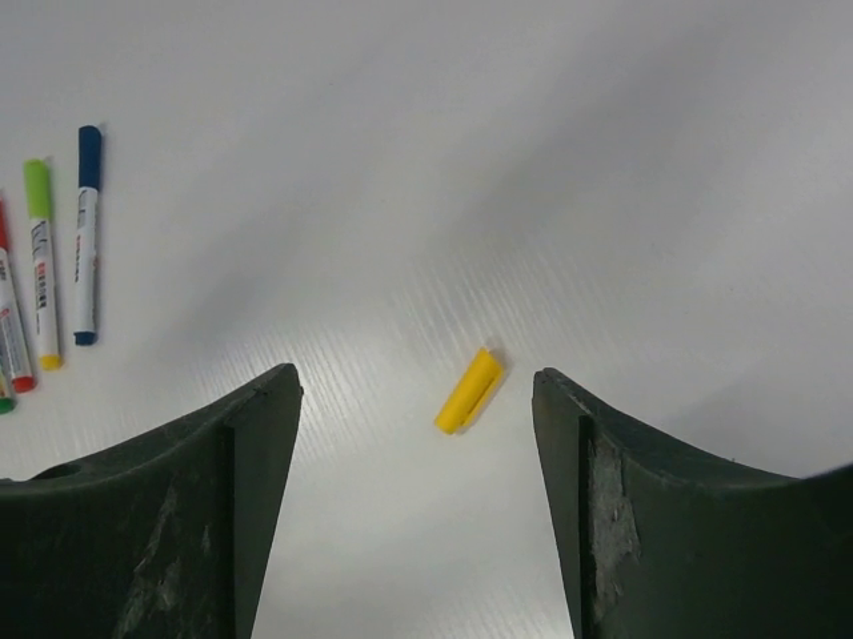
Q: Suppose you tipped the photo onto its side so its top edge faced right. Which of the yellow cap seen at [484, 373] or the lime green cap seen at [36, 173] would sit nearer the right edge?
A: the lime green cap
Q: To set a block down between the yellow cap seen at [484, 373] and the dark blue cap seen at [89, 133] in the image, which side of the yellow cap seen at [484, 373] should it go on, left or right?
A: left
Q: If someone pokes the left side of the dark blue cap seen at [89, 133] from the camera's perspective, does it slide farther or closer with respect to the yellow cap seen at [484, 373]?
A: closer
Q: If you slide a sheet of paper down over the printed photo from its top edge, which of the dark blue cap seen at [89, 133] or the yellow cap seen at [484, 373] gets hidden first?
A: the dark blue cap
